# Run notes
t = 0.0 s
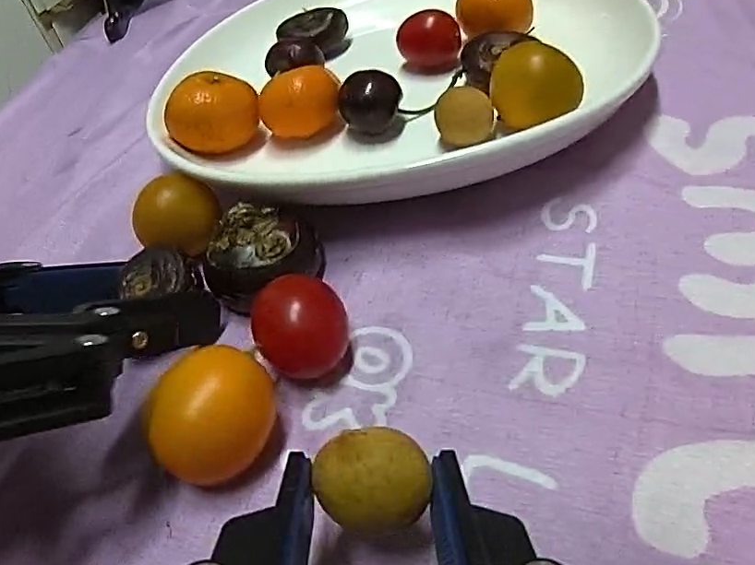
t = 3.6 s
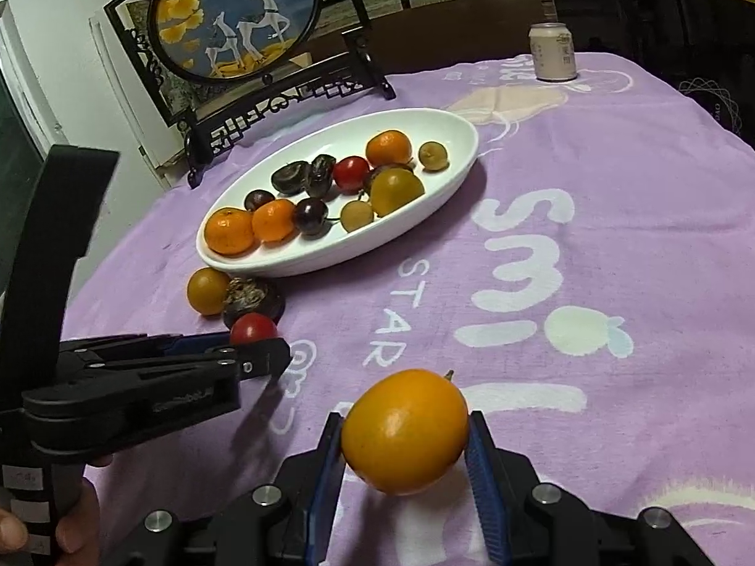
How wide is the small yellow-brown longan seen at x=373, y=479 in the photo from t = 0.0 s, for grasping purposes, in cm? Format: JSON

{"answer_cm": 2.3}

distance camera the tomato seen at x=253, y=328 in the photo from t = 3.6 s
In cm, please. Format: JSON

{"answer_cm": 19.4}

